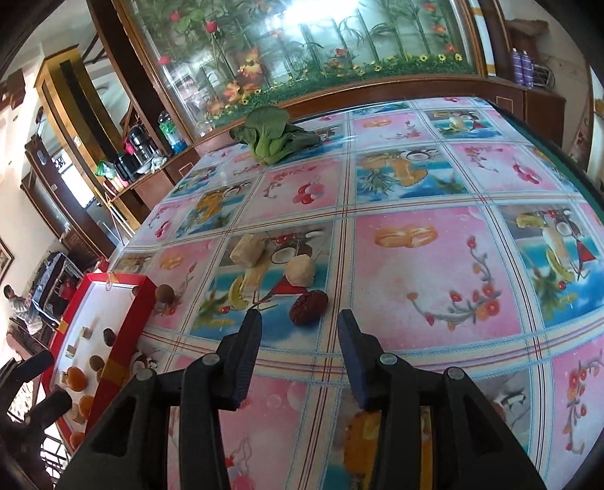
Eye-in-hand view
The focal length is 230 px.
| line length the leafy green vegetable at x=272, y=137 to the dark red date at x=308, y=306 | 30.8 cm. |
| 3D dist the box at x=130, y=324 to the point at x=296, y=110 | 117.9 cm. |
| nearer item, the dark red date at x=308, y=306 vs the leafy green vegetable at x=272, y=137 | The dark red date. |
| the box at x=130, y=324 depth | 20.2 cm. |
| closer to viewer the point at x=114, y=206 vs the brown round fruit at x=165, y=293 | The brown round fruit at x=165, y=293. |
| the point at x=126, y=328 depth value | 19.5 cm. |
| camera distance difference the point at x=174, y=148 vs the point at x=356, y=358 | 116.1 cm. |
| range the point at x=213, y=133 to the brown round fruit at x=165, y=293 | 130.7 cm. |
